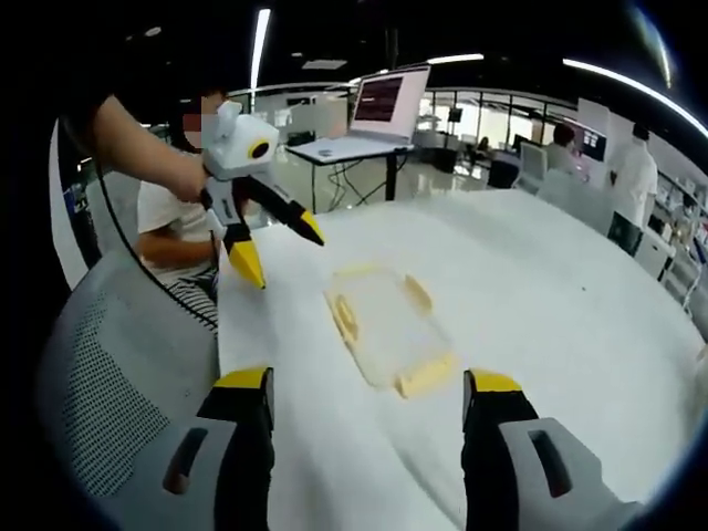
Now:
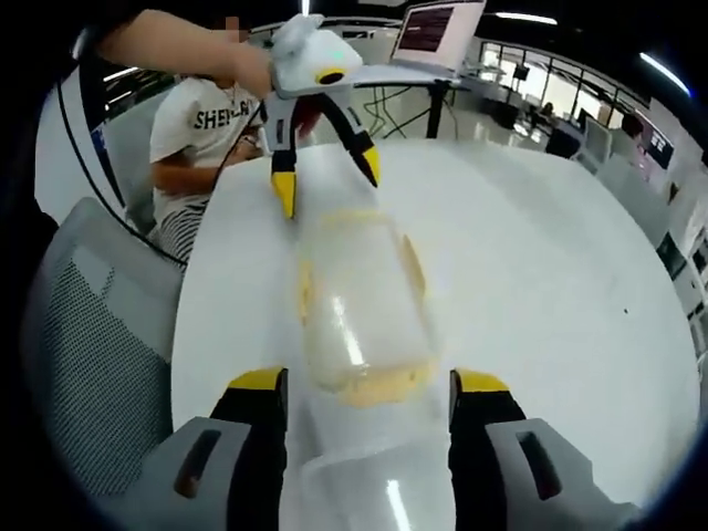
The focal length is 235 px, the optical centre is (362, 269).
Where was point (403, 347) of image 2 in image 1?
[428, 348]
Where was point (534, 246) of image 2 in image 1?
[496, 263]
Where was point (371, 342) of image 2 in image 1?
[405, 350]
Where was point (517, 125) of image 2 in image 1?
[457, 167]
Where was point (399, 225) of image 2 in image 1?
[394, 270]
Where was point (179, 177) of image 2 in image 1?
[169, 250]
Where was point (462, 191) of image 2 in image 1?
[431, 238]
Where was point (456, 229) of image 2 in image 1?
[435, 266]
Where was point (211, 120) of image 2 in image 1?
hidden
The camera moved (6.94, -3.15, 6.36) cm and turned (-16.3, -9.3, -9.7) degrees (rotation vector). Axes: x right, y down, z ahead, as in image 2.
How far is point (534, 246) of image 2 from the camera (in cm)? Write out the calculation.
Match in image 1: (496, 263)
Lens distortion: too large to triangulate
Estimated depth ~ 25.7 cm
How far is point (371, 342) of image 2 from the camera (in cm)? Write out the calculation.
Match in image 1: (405, 350)
Lens distortion: small
Without the rotation = (405, 350) rotated by (16.3, 9.3, 9.7) degrees = (434, 291)
Disparity in x = 434 - 371 = 63 px
Pixels from centre = 434 - 362 = 72 px
Depth = (focal length * move right - pixels from centre * move ahead) / disparity = (235 * 6.94 - 72 * 6.36) / 63 = (1630.9 - 457.92) / 63 = 1172.98 / 63 = 18.6 cm
